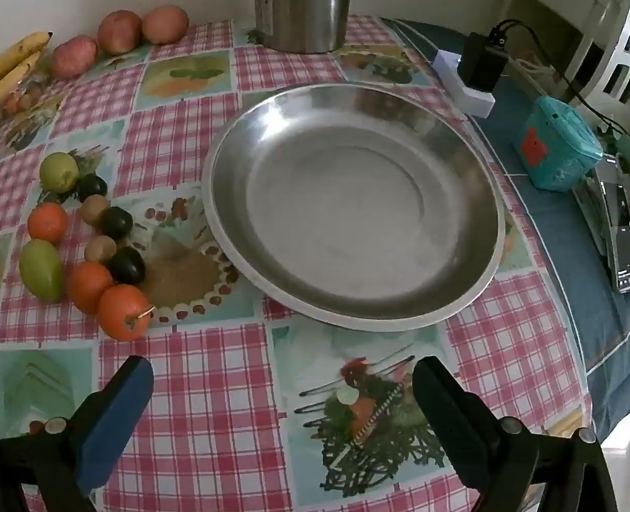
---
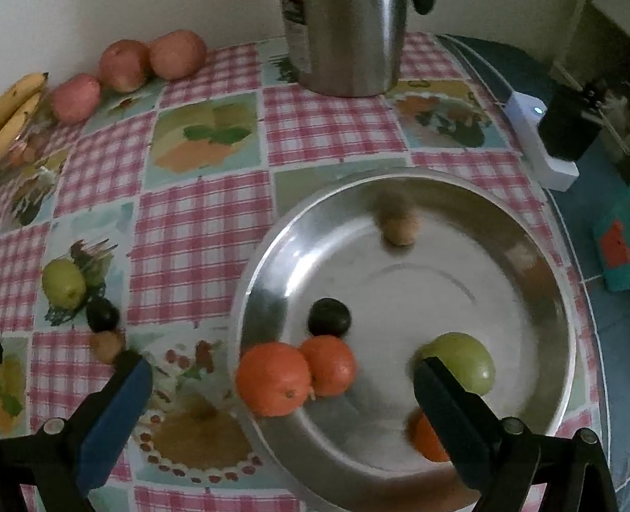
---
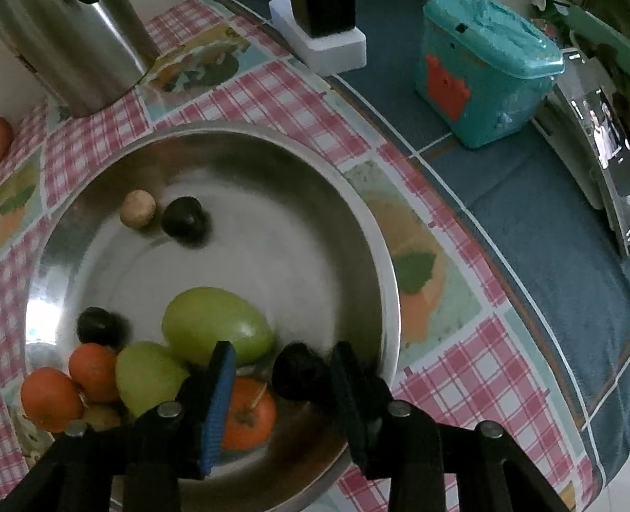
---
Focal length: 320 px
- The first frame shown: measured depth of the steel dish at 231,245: 7.2 in
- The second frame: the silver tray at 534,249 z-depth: 7.4 in
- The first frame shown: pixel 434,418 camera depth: 3.2 in
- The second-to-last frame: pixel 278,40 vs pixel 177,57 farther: pixel 278,40
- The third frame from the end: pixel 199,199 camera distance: 9.2 in
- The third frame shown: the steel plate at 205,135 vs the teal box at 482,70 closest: the teal box
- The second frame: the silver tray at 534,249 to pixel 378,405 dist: 6.1 in
